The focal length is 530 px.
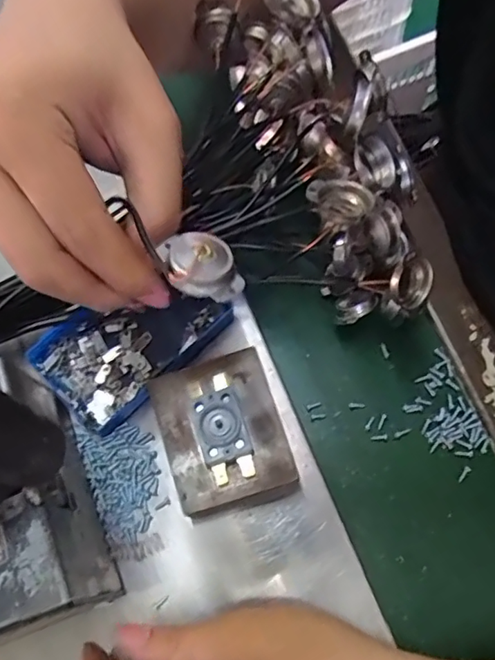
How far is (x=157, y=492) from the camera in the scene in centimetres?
29.3

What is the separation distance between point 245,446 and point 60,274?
0.408 feet

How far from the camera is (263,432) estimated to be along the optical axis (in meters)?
0.278

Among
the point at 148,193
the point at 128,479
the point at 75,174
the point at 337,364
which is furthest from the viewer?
the point at 337,364

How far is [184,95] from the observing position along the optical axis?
42.3 centimetres

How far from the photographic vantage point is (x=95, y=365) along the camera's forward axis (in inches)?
12.73

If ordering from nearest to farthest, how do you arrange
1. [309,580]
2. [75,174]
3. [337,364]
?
[75,174] → [309,580] → [337,364]

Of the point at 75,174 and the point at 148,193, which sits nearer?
the point at 75,174

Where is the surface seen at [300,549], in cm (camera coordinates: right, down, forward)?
(2.9, 12.2, 27.6)

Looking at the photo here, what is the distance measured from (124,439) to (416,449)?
0.577 feet

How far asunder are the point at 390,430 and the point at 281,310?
10.2cm

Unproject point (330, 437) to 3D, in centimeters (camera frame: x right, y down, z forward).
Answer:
(5.1, 6.8, 32.2)

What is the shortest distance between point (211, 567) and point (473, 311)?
0.741 ft

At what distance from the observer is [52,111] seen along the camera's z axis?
0.610 ft

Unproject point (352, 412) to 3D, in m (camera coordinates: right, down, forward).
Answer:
(0.064, 0.053, 0.327)

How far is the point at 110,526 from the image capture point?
286 mm

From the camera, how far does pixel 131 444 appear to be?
30.6cm

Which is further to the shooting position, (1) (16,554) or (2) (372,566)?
(2) (372,566)

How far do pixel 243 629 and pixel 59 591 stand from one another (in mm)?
80

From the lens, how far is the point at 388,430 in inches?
12.65

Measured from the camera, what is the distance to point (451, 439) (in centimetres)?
31.7

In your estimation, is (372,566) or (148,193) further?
(372,566)

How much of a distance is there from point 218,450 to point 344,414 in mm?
97
